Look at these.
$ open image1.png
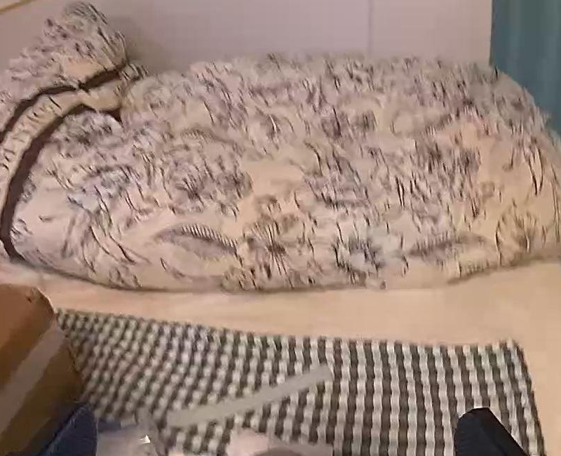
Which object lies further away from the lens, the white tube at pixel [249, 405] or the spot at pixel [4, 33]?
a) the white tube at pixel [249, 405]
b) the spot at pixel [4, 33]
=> b
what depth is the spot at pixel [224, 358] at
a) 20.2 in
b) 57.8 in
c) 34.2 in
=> a
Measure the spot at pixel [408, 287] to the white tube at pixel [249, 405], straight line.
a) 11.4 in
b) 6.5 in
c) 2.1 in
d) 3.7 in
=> a
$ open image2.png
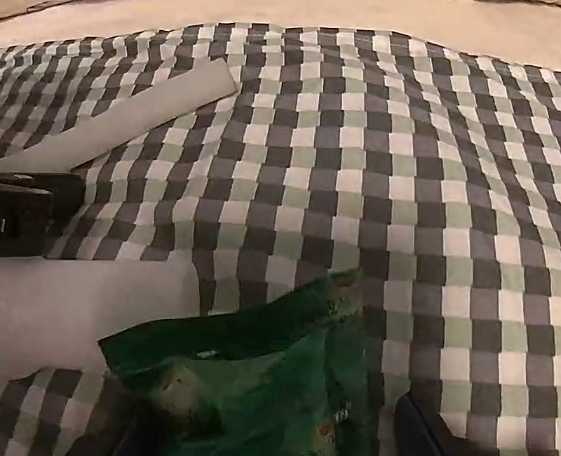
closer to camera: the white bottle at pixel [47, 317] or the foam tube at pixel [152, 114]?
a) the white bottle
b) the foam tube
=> a
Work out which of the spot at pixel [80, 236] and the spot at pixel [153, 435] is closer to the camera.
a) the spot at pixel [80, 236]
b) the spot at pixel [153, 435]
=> b
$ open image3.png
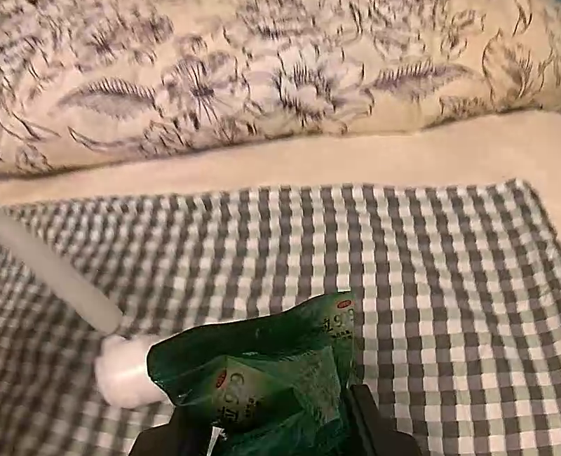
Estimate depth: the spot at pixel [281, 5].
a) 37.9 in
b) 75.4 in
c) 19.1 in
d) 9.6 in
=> c
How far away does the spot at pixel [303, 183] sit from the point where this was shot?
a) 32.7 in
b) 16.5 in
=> b
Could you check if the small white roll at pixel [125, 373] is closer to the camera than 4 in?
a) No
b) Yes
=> a
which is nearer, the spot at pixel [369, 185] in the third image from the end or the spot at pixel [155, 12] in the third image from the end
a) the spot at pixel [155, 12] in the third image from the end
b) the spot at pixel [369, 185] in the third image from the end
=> b
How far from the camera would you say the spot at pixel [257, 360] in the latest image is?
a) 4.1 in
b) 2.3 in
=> a
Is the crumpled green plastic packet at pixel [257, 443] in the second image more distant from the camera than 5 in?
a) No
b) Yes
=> a
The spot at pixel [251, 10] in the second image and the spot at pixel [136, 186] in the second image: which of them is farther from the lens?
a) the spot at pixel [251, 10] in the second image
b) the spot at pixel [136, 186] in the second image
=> a
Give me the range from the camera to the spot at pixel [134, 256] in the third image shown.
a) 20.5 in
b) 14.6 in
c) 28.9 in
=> b
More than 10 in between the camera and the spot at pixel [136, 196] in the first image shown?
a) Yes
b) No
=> a
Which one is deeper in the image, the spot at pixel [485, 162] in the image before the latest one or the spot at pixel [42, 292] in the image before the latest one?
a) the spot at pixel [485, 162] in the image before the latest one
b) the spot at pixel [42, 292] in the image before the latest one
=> a
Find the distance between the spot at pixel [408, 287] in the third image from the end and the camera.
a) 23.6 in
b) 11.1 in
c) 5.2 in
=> a
